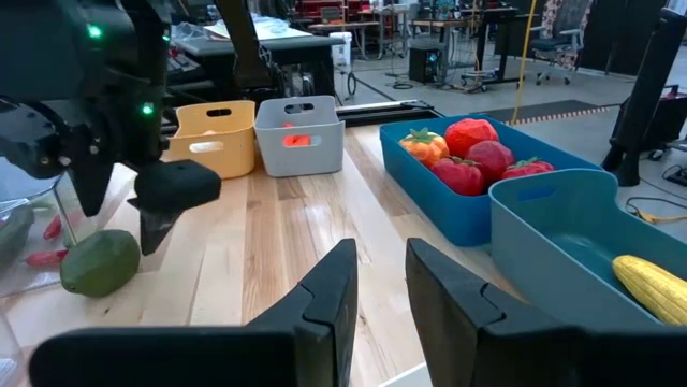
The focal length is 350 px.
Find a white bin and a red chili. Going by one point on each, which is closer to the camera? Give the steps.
White bin: pixel (306, 113), depth ~ 68.5 cm
Red chili: pixel (54, 230), depth ~ 32.4 cm
Compare the depths: 32.4 < 68.5
Closer to the camera: red chili
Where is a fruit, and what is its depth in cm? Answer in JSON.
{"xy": [657, 288], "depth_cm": 27.1}
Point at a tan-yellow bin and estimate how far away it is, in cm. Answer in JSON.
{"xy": [213, 140], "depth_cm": 50.6}
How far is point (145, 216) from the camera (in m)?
0.297
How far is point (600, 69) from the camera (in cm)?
553.0
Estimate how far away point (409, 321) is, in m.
0.291
